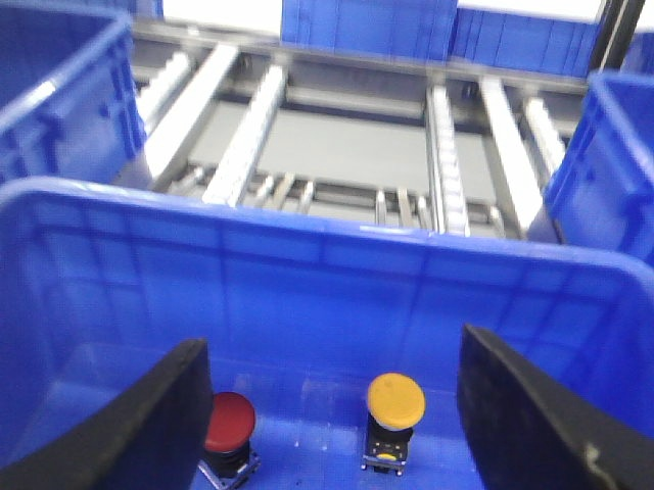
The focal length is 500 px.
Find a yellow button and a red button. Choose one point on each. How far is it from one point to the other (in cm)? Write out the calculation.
Yellow button: pixel (395, 398), depth ~ 32.2 cm
Red button: pixel (232, 415), depth ~ 30.7 cm
Difference in the image plane ~ 10.2 cm
Depth difference = 32.2 - 30.7 = 1.5 cm
Total distance = sqrt(difference in the image plane**2 + depth difference**2) = sqrt(10.2**2 + 1.5**2) = 10.3 cm
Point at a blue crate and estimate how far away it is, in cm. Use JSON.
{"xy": [72, 123], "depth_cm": 45.7}
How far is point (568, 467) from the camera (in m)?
0.07
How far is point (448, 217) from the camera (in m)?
0.58
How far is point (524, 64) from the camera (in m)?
1.34
